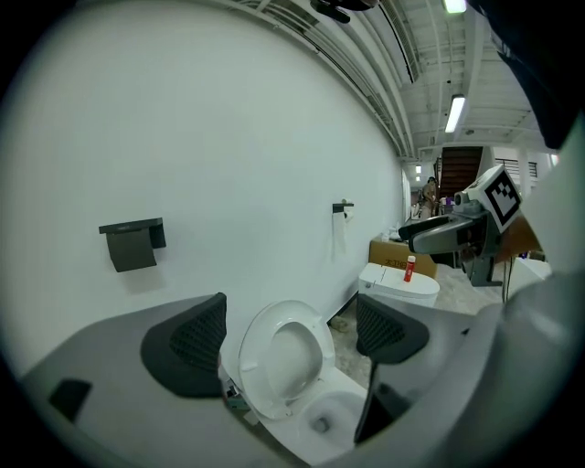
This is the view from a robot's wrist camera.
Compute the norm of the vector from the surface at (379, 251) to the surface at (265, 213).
The distance separating the surface at (379, 251) and the surface at (265, 213) is roughly 153.2 centimeters.
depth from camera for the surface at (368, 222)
The surface at (368, 222) sits 152.2 centimeters from the camera.
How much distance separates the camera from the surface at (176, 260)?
From the viewpoint of this photo, the surface at (176, 260) is 39.0 centimeters away.
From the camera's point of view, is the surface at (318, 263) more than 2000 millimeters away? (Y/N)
N
